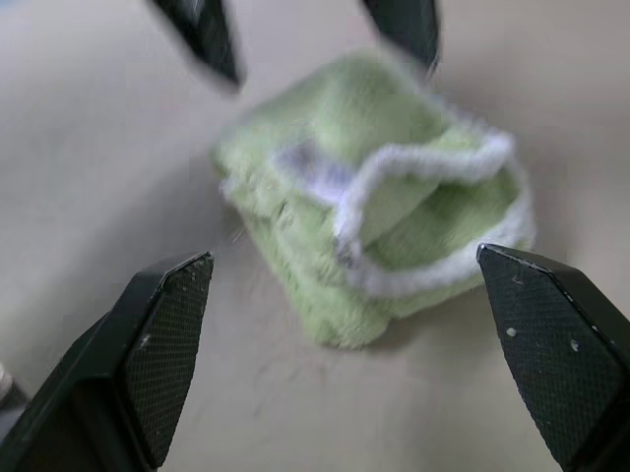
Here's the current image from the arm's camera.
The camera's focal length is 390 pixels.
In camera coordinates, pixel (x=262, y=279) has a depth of 203 millimeters.
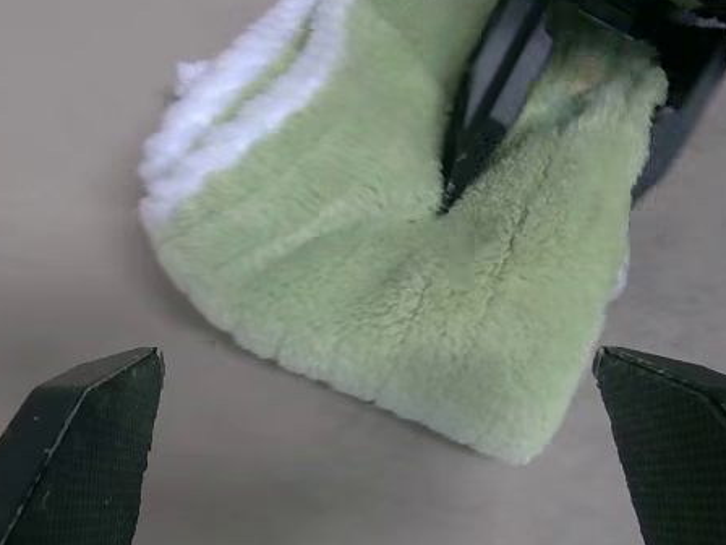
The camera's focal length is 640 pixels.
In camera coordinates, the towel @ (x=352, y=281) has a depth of 154 millimeters.
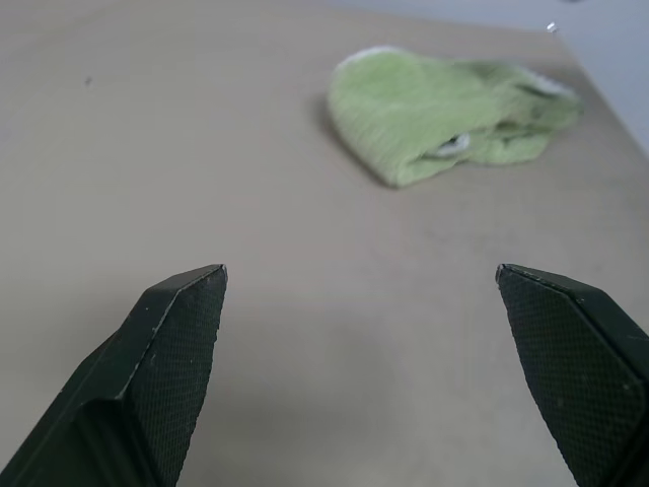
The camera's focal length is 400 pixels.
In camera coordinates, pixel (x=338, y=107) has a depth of 280 millimeters.
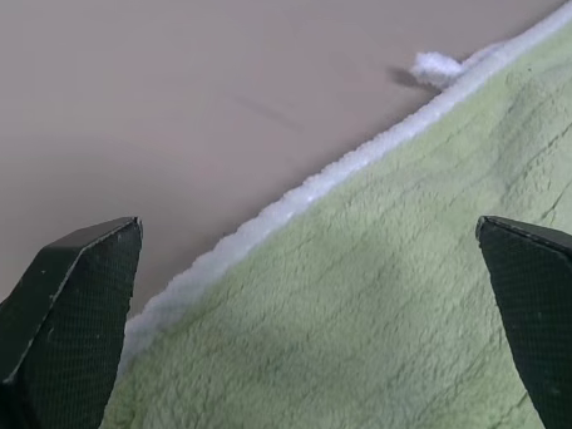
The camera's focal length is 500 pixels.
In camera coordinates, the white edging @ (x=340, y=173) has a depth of 154 millimeters.
